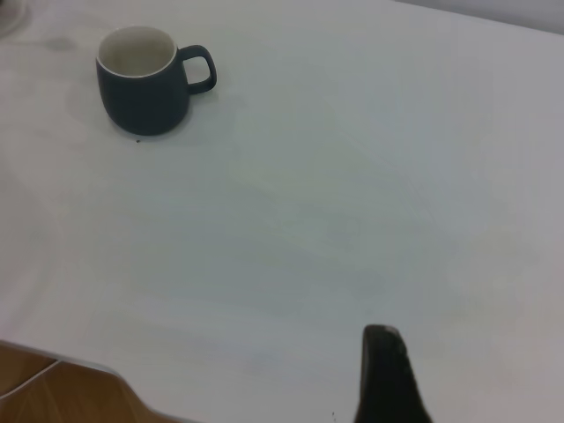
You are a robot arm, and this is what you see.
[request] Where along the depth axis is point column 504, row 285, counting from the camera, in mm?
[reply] 518 millimeters
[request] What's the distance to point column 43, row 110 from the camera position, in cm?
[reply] 60.8 centimeters
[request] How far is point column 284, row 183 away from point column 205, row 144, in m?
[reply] 0.100 meters
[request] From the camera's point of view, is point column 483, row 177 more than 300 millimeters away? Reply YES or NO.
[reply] YES
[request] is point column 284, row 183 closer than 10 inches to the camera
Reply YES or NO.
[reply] NO
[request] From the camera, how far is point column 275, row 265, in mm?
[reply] 519 millimeters
